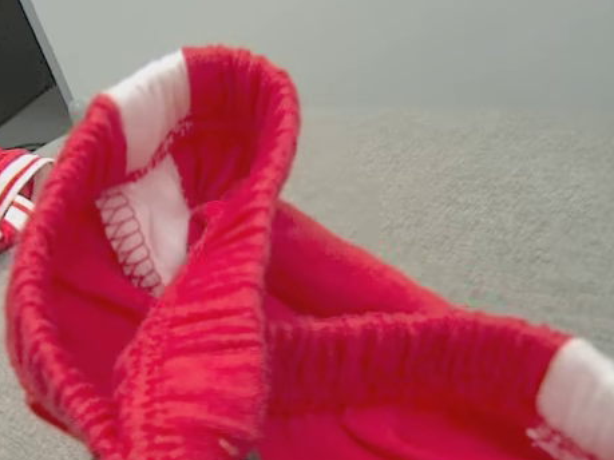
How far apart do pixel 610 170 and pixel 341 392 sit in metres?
0.202

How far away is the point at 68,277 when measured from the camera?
4.13 inches

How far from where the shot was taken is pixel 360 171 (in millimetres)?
332

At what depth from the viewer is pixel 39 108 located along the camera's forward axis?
171.8 centimetres

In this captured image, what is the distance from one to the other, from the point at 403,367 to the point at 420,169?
20.5 cm

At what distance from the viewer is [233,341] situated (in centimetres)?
9.1

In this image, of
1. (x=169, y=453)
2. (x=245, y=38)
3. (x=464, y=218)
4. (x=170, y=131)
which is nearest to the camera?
(x=169, y=453)

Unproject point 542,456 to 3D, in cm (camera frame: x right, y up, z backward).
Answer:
(4.5, -4.4, -13.2)

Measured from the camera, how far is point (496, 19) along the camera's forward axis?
0.628 meters

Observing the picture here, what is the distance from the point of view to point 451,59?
666mm

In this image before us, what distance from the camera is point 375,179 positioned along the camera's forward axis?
1.062 feet

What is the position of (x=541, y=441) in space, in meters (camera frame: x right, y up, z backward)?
(0.044, -0.040, -0.130)

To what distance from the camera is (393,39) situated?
0.684 metres

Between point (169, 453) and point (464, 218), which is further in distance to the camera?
point (464, 218)

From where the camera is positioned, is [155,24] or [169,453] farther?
[155,24]

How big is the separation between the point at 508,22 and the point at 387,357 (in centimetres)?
55.0

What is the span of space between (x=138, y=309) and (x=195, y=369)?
27mm

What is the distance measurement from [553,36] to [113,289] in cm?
57.4

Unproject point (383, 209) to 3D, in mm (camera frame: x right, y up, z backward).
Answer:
(30, 8, -296)

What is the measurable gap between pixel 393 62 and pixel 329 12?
7.8 centimetres

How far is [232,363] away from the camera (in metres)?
0.089

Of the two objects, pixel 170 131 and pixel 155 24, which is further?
pixel 155 24

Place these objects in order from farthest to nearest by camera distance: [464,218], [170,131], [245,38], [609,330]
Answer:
[245,38] → [464,218] → [609,330] → [170,131]
